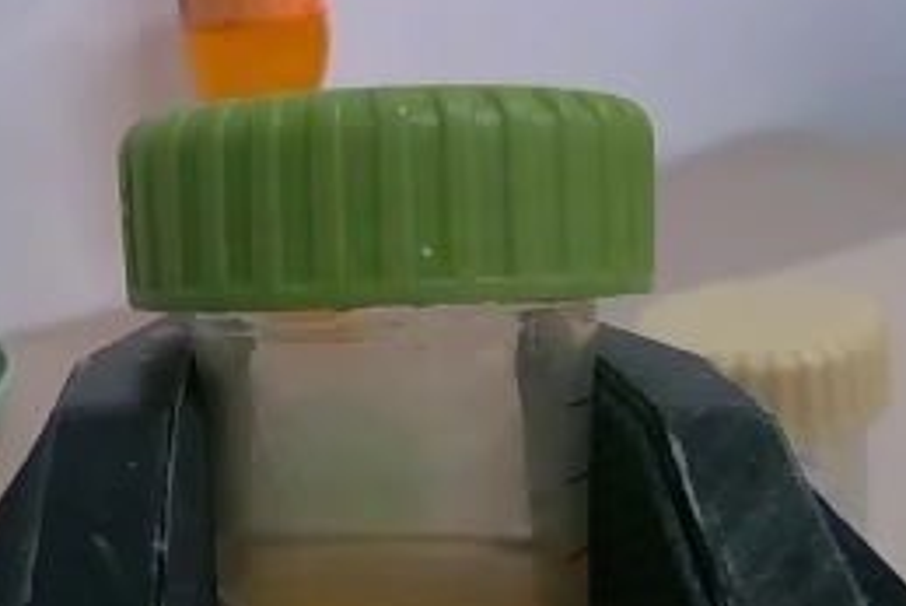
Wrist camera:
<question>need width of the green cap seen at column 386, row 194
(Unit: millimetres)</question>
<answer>12mm</answer>
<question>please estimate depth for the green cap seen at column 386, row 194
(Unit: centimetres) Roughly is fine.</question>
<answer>8cm</answer>
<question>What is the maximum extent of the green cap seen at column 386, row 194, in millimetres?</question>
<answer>33mm</answer>
